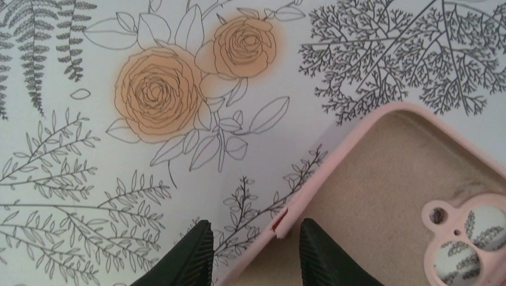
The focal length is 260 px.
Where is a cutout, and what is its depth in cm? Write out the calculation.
Location: (457, 265)
Opposite edges: (434, 263), (480, 263)
Apparent size = 480 − 434 = 46 px
Actual size ≈ 1.6 cm
Distance = focal length × actual size ÷ apparent size = 260 × 1.6 ÷ 46 = 9.0 cm
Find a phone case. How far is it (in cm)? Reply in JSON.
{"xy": [403, 163], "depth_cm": 9.8}
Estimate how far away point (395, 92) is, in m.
0.099
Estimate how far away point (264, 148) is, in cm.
10.3
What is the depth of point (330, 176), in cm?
10.0
